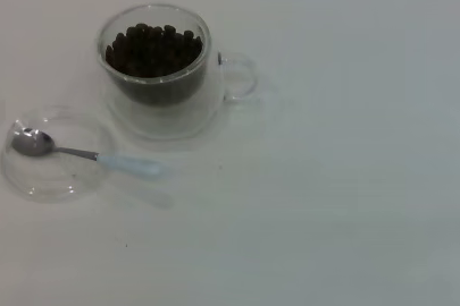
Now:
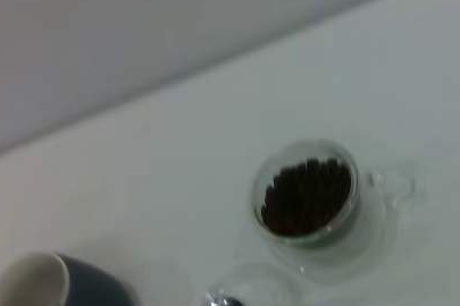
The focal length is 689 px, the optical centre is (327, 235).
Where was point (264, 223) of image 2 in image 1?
[105, 59]
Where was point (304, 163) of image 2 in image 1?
[162, 28]
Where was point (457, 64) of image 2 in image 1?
[321, 13]
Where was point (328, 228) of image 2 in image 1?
[167, 79]
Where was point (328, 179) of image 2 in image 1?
[180, 48]
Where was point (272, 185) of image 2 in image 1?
[124, 34]
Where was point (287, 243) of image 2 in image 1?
[124, 81]
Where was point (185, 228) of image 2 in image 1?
[17, 61]
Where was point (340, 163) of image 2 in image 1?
[195, 37]
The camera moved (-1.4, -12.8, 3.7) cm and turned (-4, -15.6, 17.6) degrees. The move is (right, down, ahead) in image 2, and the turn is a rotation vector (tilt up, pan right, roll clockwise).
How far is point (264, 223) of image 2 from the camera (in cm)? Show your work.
In image 1: (105, 59)
Lens distortion: small
Without the rotation = (105, 59) rotated by (4, 15.6, -17.6) degrees = (248, 64)
Disparity in y = 64 − 223 = -159 px
Pixels from centre = 64 − 235 = -171 px
Depth = (focal length × move down − pixels from centre × move ahead) ÷ disparity = (689 × (-12.8) − (-171) × 3.7) ÷ (-159) = (-8819.2 − (-632.7)) ÷ (-159) = -8186.5 ÷ (-159) = 51.5 cm
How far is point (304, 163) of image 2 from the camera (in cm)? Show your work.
In image 1: (162, 28)
Lens distortion: small
Without the rotation = (162, 28) rotated by (4, 15.6, -17.6) degrees = (288, 15)
Disparity in y = 15 − 163 = -148 px
Pixels from centre = 15 − 235 = -220 px
Depth = (focal length × move down − pixels from centre × move ahead) ÷ disparity = (689 × (-12.8) − (-220) × 3.7) ÷ (-148) = (-8819.2 − (-814)) ÷ (-148) = -8005.2 ÷ (-148) = 54.1 cm
